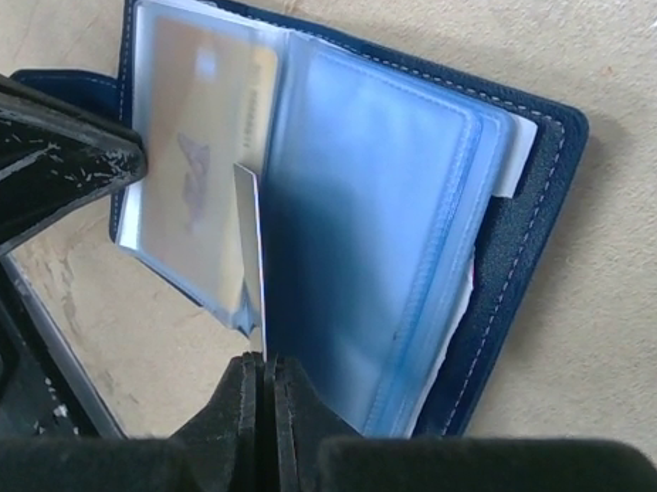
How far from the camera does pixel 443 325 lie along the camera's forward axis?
0.148 m

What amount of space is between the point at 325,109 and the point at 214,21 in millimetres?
49

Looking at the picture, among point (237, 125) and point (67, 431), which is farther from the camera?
point (67, 431)

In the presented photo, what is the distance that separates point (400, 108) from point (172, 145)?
0.299ft

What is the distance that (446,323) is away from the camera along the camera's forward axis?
0.148 meters

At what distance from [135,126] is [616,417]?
170 mm

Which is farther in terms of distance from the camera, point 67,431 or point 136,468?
point 67,431

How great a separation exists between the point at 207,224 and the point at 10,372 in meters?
0.200

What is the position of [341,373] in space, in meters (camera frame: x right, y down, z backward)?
(0.003, 0.035, -0.171)

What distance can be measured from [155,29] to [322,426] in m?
0.151

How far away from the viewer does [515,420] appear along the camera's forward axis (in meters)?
0.161

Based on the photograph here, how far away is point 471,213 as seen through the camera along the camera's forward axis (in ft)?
0.448

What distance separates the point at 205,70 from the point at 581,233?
0.115 meters

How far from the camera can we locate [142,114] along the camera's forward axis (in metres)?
0.209

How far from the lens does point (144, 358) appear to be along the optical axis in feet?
0.840

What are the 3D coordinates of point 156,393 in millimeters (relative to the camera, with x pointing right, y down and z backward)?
(-73, 62, -257)

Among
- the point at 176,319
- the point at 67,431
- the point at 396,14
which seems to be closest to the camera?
the point at 396,14

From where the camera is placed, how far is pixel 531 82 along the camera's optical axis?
0.138 meters

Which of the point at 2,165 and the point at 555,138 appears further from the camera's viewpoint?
the point at 2,165

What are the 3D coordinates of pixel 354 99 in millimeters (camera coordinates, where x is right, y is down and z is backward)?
(6, -36, -151)

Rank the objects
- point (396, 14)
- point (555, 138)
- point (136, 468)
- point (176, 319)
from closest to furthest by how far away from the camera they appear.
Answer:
point (136, 468)
point (555, 138)
point (396, 14)
point (176, 319)

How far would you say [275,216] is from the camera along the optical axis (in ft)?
0.583

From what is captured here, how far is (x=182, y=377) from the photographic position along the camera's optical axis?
243 millimetres
